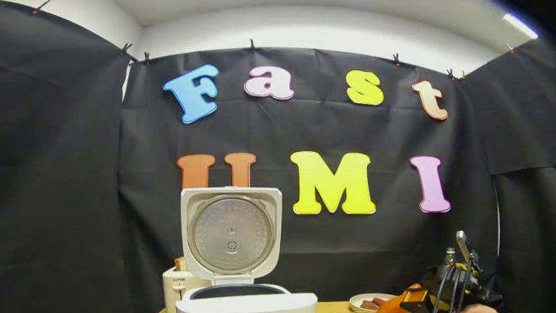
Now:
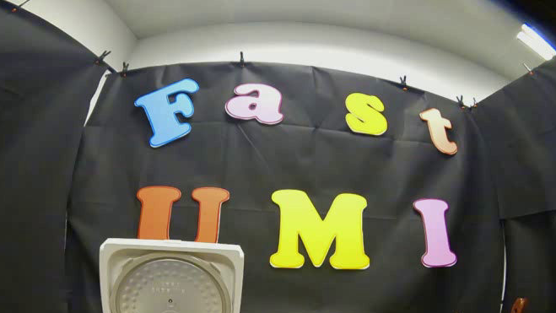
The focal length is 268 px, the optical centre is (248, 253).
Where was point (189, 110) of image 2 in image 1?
[213, 92]
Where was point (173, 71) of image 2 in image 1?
[192, 58]
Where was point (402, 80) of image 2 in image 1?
[395, 57]
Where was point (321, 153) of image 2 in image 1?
[328, 122]
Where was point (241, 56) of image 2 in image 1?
[252, 43]
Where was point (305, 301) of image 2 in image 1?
[324, 241]
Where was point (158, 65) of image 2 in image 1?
[177, 53]
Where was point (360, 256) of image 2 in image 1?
[367, 203]
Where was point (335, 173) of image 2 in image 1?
[342, 137]
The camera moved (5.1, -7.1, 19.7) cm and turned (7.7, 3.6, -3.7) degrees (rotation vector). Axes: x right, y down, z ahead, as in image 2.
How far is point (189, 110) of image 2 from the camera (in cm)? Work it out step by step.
In image 1: (213, 92)
Lens distortion: too large to triangulate
Estimated depth ≈ 86.1 cm
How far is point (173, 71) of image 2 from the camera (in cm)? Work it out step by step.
In image 1: (192, 58)
Lens distortion: too large to triangulate
Estimated depth ≈ 85.6 cm
